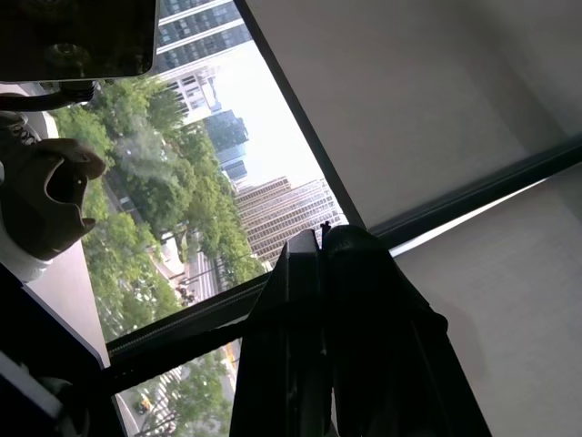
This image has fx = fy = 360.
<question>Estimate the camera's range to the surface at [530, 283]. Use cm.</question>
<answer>Roughly 67.2 centimetres.</answer>
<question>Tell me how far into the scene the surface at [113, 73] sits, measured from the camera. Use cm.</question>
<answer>Depth: 11.4 centimetres.</answer>
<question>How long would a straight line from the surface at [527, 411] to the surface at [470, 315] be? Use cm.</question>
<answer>17.4 centimetres or so.</answer>
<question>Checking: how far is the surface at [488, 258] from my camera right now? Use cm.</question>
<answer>Approximately 68.5 centimetres.</answer>
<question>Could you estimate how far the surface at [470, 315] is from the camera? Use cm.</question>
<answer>Somewhere near 65.2 centimetres.</answer>
